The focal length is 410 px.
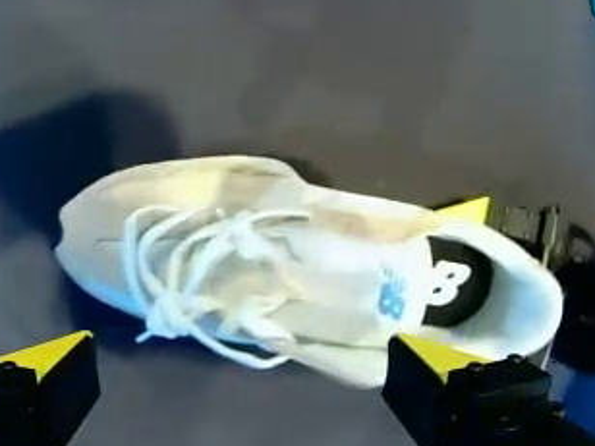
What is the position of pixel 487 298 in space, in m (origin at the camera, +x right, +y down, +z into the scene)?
(0.129, 0.052, 0.252)

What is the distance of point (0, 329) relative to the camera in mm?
253

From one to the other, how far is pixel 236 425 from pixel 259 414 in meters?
0.020

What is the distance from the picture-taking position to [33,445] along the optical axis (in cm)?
6.2

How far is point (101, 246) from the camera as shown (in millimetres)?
194

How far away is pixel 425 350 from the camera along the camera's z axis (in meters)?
0.103

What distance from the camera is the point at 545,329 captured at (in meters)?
0.183

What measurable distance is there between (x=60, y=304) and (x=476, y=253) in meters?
0.290

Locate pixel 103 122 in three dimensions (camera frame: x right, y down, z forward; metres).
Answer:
(-0.133, -0.068, 0.253)

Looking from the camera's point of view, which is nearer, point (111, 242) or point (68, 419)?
point (68, 419)

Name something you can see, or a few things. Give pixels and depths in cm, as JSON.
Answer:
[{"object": "sneaker", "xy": [286, 273], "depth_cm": 19.0}]

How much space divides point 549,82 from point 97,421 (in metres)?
0.472

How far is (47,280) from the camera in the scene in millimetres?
256

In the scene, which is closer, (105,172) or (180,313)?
(180,313)

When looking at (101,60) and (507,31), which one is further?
(507,31)

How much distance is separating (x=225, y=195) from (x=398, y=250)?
0.298 ft

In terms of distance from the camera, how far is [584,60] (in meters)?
0.303

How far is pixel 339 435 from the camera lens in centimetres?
29.4
